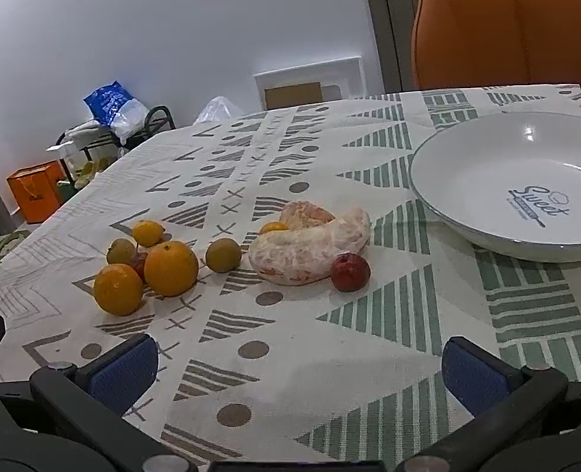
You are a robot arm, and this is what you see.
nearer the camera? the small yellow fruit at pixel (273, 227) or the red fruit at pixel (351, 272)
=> It looks like the red fruit is nearer.
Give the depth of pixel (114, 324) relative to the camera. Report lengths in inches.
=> That's 12.3 inches.
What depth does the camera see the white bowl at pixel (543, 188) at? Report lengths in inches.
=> It's 12.4 inches away.
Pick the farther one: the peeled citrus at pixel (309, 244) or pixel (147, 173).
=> That's pixel (147, 173).
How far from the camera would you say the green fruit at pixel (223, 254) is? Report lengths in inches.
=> That's 13.0 inches.
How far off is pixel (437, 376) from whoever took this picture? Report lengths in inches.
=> Around 8.3 inches.
